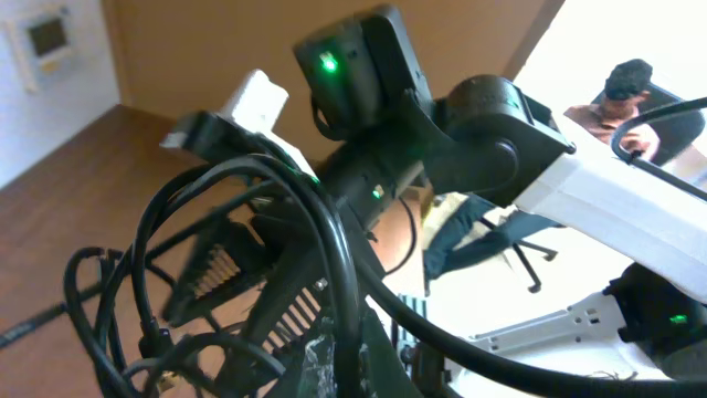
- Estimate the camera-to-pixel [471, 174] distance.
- 8.7in
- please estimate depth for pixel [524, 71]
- 28.6in
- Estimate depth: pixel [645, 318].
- 11.6in
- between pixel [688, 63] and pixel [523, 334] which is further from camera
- Pixel [688, 63]
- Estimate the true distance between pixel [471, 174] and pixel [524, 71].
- 24.6in
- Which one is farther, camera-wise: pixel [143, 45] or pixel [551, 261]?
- Pixel [551, 261]
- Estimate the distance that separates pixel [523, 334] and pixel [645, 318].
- 4.4in
